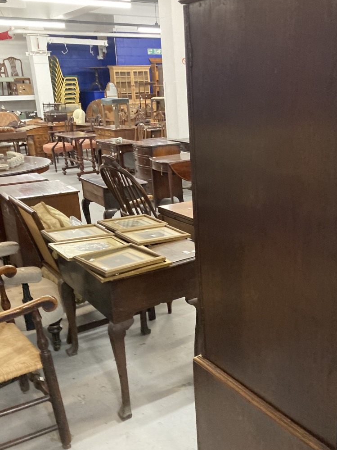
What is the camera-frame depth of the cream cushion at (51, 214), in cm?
259.2
